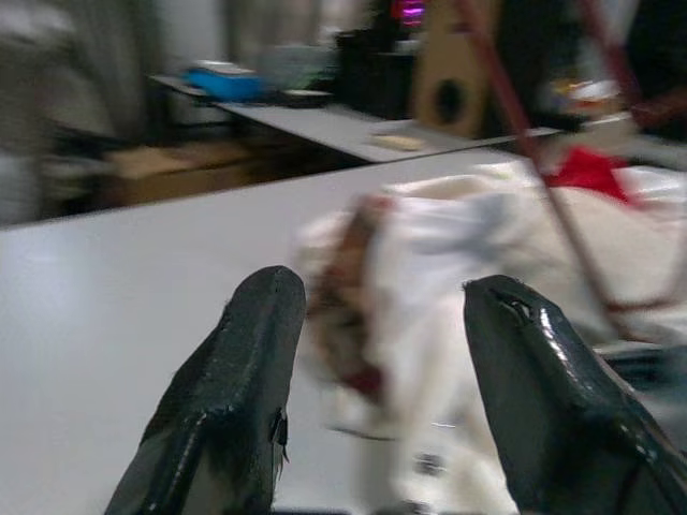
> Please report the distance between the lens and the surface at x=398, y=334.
The depth is 26.3 centimeters.
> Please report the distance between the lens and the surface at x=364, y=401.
The depth is 30.1 centimeters.
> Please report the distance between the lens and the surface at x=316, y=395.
The depth is 31.8 centimeters.
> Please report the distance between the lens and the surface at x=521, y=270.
The depth is 31.2 centimeters.
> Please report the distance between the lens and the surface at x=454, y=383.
The depth is 23.8 centimeters.
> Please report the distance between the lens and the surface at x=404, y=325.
The depth is 26.6 centimeters.
